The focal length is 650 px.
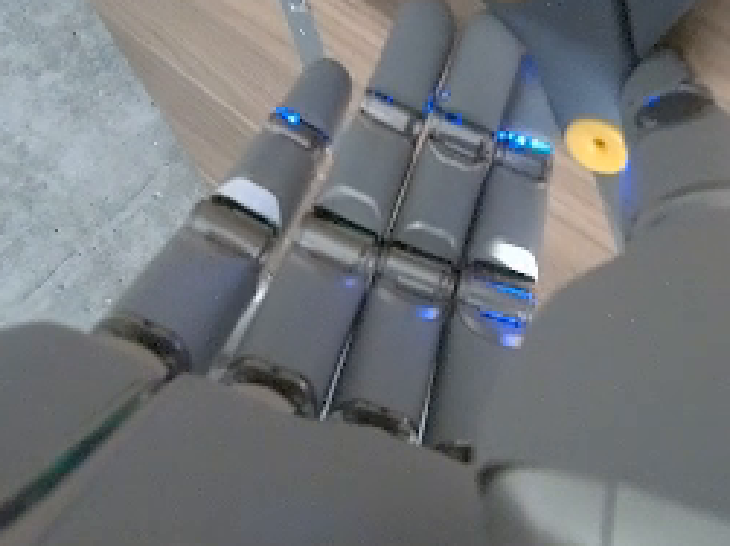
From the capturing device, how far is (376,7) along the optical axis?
0.206 m

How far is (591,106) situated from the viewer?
0.125 metres

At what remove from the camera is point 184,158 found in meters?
0.612

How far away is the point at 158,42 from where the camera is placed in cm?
41.1

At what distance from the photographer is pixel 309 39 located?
257 mm

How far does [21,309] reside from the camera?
0.588 m

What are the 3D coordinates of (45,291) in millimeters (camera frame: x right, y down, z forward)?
(-258, 15, 598)

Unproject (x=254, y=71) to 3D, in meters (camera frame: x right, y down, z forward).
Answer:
(-0.049, -0.090, 0.326)

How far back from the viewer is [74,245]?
58.6cm

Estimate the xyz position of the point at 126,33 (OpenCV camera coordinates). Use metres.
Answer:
(-0.147, -0.142, 0.450)

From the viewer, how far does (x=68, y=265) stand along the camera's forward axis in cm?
59.6

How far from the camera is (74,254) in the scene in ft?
1.943
